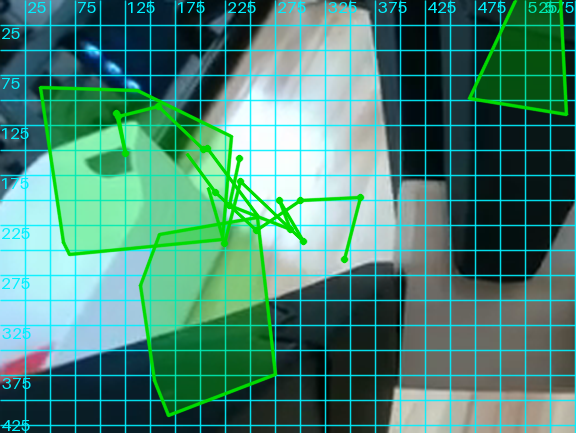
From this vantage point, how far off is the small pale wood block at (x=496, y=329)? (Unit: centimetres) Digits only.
10.0
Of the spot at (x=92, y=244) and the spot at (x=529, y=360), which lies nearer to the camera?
spot at (x=529, y=360)
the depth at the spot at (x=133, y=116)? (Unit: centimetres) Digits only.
371.1
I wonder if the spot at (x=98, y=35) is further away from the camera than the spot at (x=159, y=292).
yes
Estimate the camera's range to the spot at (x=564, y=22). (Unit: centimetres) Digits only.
8.7
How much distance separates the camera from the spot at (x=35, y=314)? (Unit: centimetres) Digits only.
48.8
